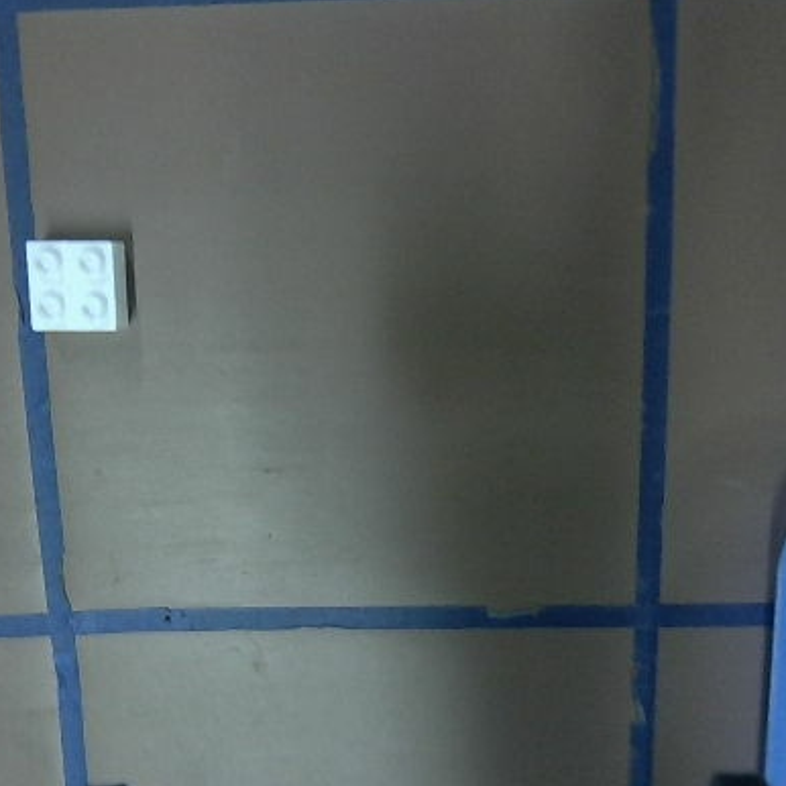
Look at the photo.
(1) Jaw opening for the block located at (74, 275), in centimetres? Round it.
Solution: 4
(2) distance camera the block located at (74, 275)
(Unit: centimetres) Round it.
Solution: 36
